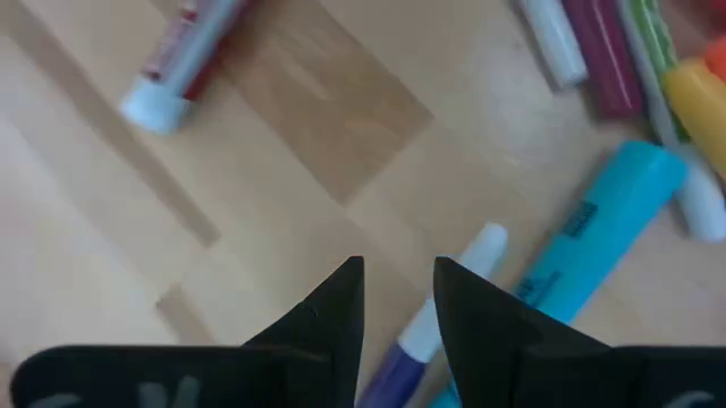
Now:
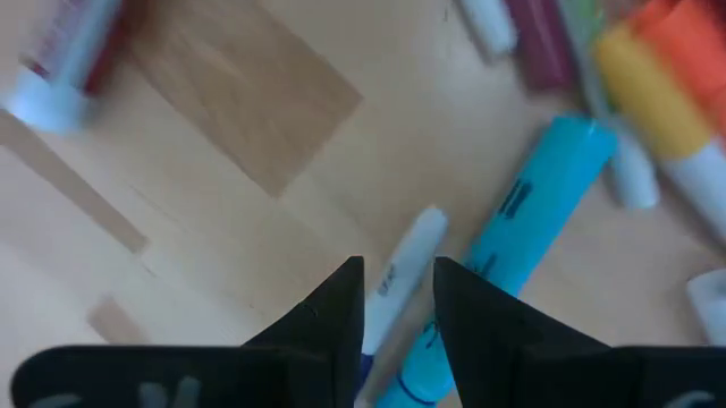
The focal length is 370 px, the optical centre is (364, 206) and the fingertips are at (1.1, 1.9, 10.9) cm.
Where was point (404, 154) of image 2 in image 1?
[469, 173]
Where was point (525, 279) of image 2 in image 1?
[584, 301]
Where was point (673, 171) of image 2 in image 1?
out of view
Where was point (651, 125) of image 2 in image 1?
[724, 155]
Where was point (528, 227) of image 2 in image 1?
[590, 248]
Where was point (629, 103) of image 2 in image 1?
[699, 132]
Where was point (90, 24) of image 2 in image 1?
[203, 39]
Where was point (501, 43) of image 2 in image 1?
[572, 74]
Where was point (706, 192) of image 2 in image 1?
out of view
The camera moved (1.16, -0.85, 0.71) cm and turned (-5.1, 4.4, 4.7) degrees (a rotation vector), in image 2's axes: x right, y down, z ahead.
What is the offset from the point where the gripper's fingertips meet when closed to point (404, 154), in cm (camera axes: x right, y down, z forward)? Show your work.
Same point in image 1: (469, 173)
Lens distortion: small
Without the rotation = (469, 173) rotated by (5.1, -4.4, -4.7) degrees = (436, 133)
Disparity in x = 436 - 404 = 32 px
Pixels from centre = 436 - 364 = 72 px
Depth = (focal length × move right - pixels from centre × move ahead) / disparity = (370 × 1.16 - 72 × 0.71) / 32 = (429.2 - 51.12) / 32 = 378.08 / 32 = 11.8 cm
Right of the camera = (x - centre x) × depth / focal length = (404 - 364) × 11.8 / 370 = 1.3 cm
Down from the camera = (y - centre y) × depth / focal length = (154 - 206) × 11.8 / 370 = -1.7 cm
From the fingertips = (right, down, depth) - fingertips = (1.3, -1.7, 11.8) - (1.1, 1.9, 10.9) = (0.2, -3.6, 0.9) cm
If I closed now, would that point be between the fingertips? no
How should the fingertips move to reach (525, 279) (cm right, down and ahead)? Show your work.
Same point in image 1: (584, 301)
Lens distortion: small
Without the rotation = (584, 301) rotated by (5.1, -4.4, -4.7) degrees = (549, 247)
Disparity in y = 247 - 279 = -32 px
Pixels from centre = 247 - 206 = 41 px
Depth = (focal length × move down - pixels from centre × move ahead) / disparity = (370 × (-0.85) - 41 × 0.71) / (-32) = (-314.5 - 29.11) / (-32) = -343.61 / (-32) = 10.7 cm
Right of the camera = (x - centre x) × depth / focal length = (525 - 364) × 10.7 / 370 = 4.7 cm
Down from the camera = (y - centre y) × depth / focal length = (279 - 206) × 10.7 / 370 = 2.1 cm
From the fingertips = (right, down, depth) - fingertips = (4.7, 2.1, 10.7) - (1.1, 1.9, 10.9) = (3.6, 0.2, -0.2) cm
If I closed now, would that point be between the fingertips? maybe
